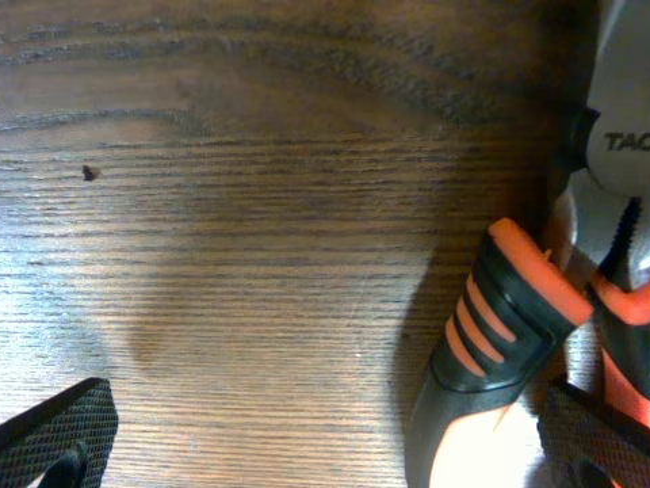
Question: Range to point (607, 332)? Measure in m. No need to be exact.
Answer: 0.07 metres from the camera.

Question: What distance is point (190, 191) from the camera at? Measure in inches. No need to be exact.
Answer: The depth is 3 inches.

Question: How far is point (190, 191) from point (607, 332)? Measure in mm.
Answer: It's about 76 millimetres.

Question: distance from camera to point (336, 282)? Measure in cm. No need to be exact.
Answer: Looks like 9 centimetres.

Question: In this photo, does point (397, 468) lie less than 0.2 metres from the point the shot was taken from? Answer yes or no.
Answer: Yes.

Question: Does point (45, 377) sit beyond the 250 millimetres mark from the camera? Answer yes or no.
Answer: No.

